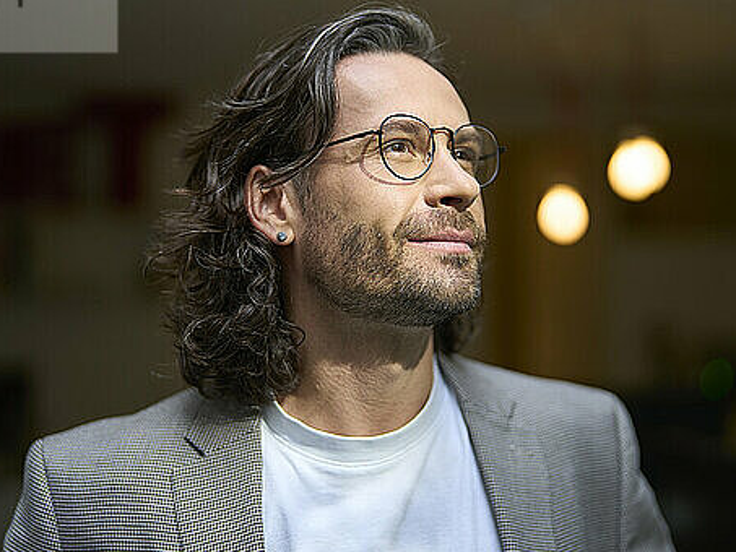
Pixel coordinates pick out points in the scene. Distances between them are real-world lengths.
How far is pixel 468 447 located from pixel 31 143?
1210 millimetres

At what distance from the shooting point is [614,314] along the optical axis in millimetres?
2889

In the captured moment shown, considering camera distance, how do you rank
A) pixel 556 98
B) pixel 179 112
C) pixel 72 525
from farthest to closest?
pixel 556 98 → pixel 179 112 → pixel 72 525

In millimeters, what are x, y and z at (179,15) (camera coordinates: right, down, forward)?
(-341, -471, 2002)

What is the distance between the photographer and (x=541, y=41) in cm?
245

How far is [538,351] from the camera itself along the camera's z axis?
2670mm

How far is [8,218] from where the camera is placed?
233cm

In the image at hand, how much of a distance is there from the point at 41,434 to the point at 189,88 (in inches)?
29.6

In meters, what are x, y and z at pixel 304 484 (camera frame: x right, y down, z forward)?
(-0.09, 0.29, 1.56)

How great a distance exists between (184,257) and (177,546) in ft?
1.51

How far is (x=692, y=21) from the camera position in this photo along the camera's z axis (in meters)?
2.53

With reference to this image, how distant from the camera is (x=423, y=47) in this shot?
65.9 inches

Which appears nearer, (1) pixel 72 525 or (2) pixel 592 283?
(1) pixel 72 525

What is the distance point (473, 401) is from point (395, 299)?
0.26m

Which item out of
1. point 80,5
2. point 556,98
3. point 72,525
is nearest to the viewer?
point 72,525

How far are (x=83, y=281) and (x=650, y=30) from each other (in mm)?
1414

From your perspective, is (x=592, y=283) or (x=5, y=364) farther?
(x=592, y=283)

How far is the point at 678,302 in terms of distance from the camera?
2950 mm

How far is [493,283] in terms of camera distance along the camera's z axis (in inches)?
111

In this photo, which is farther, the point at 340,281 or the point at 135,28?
the point at 135,28

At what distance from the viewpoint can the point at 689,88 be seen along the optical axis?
2666 mm

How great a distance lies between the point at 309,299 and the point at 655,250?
1.44m

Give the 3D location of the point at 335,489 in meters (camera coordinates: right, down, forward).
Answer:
(-0.05, 0.30, 1.56)
